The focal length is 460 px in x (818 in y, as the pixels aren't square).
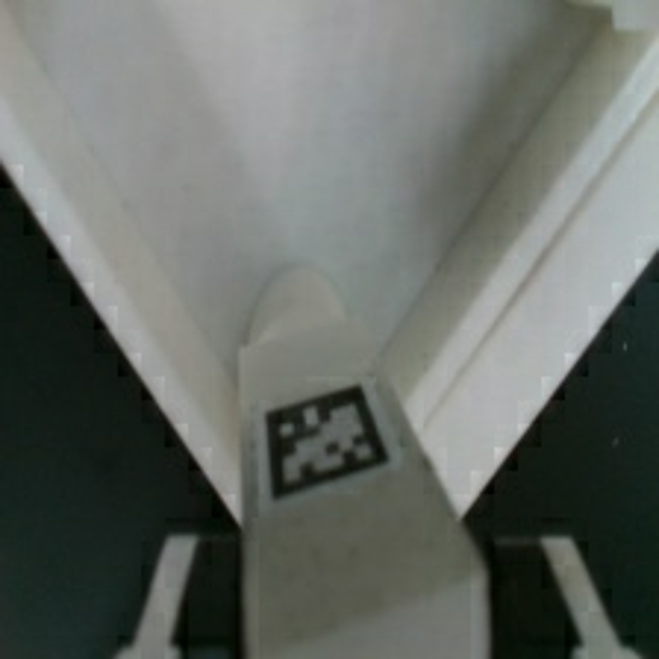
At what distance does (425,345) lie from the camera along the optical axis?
0.134 metres

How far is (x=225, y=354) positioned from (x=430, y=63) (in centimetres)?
8.1

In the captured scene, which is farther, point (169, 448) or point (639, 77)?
point (169, 448)

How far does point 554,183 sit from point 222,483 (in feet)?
0.324

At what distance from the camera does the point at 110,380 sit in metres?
0.146

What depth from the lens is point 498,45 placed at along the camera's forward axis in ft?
0.458

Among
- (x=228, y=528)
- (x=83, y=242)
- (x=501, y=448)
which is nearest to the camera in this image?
(x=83, y=242)

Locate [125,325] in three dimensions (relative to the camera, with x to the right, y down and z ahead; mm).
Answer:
(-52, 0, 116)

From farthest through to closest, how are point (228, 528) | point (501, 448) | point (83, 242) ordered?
point (228, 528), point (501, 448), point (83, 242)

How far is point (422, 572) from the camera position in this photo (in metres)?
0.066

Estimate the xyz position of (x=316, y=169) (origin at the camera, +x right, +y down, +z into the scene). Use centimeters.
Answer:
(-0.5, -2.6, 14.1)

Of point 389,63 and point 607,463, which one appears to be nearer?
point 389,63

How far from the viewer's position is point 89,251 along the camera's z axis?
0.371ft

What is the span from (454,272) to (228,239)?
0.069 m

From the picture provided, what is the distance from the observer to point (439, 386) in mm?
128

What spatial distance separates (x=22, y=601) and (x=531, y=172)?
0.593ft

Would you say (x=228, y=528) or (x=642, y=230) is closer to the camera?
(x=642, y=230)

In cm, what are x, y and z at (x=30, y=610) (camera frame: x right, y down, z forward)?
(-10.3, 5.5, 15.8)

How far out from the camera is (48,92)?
125 mm

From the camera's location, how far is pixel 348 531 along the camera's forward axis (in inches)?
2.85

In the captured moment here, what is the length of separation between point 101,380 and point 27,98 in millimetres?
52

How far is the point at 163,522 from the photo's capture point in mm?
157
